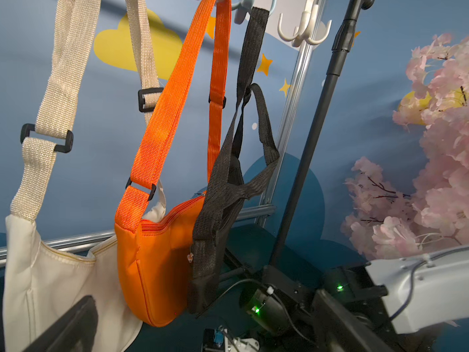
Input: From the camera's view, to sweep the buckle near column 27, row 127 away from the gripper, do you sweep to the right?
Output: no
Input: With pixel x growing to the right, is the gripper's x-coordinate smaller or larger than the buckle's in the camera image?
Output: larger
